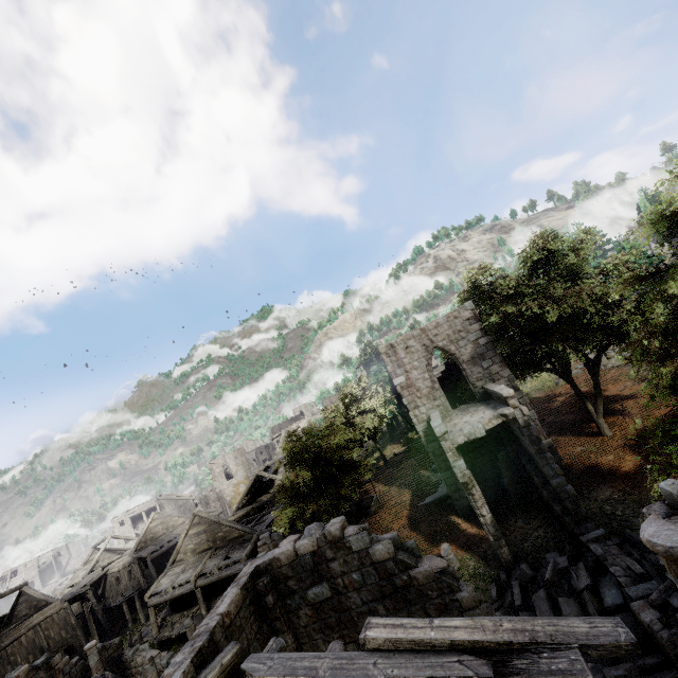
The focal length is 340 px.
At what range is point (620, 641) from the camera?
502 centimetres

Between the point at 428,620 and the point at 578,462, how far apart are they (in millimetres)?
16240

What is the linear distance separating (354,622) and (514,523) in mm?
10620

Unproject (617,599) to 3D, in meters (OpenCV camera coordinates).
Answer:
(7.97, 7.46, 9.72)

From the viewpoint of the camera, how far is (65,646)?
29.0 m

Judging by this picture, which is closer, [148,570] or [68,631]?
[68,631]

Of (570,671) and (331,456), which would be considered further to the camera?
(331,456)

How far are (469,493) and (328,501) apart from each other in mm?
7951

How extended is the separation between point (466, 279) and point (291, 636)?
60.6 ft

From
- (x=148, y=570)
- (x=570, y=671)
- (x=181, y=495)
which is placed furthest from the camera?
(x=181, y=495)

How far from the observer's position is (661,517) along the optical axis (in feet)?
15.8

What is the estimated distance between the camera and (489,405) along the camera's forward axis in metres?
16.8

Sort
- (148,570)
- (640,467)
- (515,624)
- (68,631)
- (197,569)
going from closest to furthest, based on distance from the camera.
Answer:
(515,624) < (640,467) < (197,569) < (68,631) < (148,570)

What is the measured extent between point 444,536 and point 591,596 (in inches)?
326

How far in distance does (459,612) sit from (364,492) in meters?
19.9

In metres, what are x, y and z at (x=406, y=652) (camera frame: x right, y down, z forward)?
(1.15, 5.35, 5.79)

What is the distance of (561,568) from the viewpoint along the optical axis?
11.5m

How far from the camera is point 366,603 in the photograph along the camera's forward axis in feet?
30.4

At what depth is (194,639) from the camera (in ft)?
24.7

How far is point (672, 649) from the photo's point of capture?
7336 millimetres

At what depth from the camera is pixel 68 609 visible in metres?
30.5

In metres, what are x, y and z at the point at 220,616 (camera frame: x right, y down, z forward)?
(-2.79, 6.55, 8.02)

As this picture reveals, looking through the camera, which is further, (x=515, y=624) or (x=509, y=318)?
(x=509, y=318)
